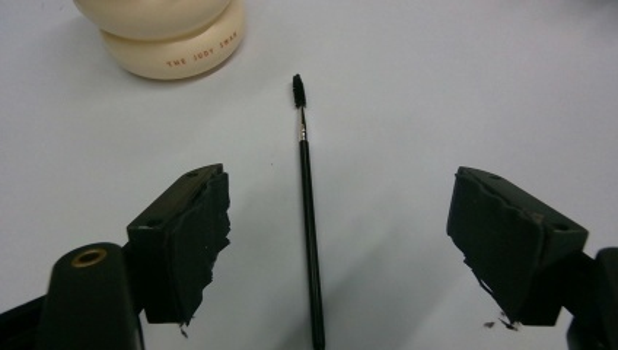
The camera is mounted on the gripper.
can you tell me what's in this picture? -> a slim black brush lies on a white surface between two dark gripper fingers, with part of a rounded cream object at the top left.
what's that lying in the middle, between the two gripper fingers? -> it's a thin black brush with a small bristly tip.
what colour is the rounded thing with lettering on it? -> cream
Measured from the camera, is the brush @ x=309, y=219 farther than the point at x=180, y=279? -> yes
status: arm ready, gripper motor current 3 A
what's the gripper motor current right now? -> 3 A
